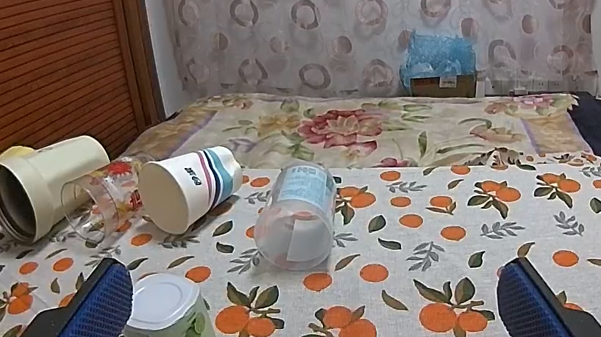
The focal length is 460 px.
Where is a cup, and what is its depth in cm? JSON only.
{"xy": [179, 188], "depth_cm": 37.3}
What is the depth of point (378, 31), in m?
2.160
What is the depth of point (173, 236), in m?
0.397
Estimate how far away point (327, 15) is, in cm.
218.2
